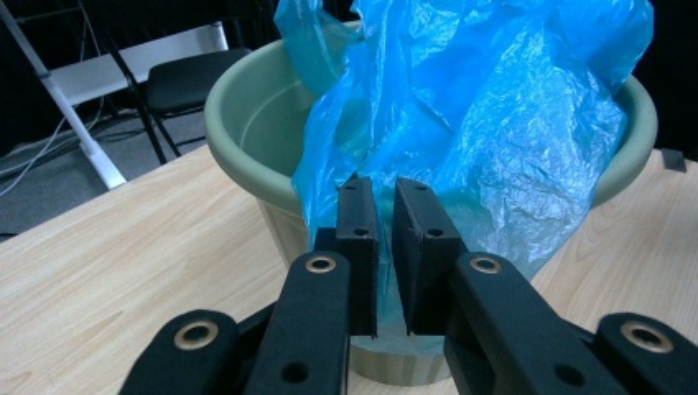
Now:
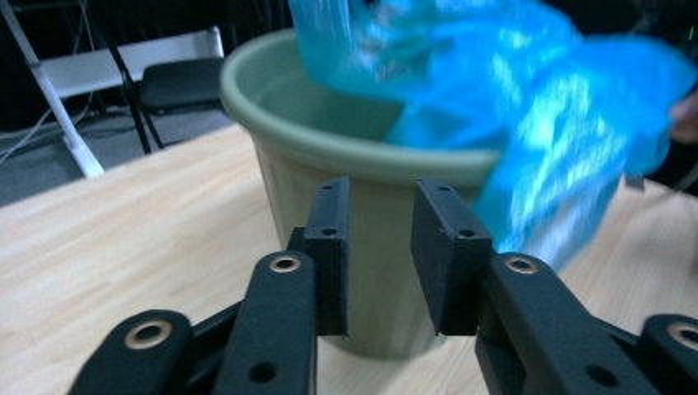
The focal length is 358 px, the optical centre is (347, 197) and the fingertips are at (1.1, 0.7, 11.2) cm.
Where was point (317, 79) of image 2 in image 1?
[311, 89]
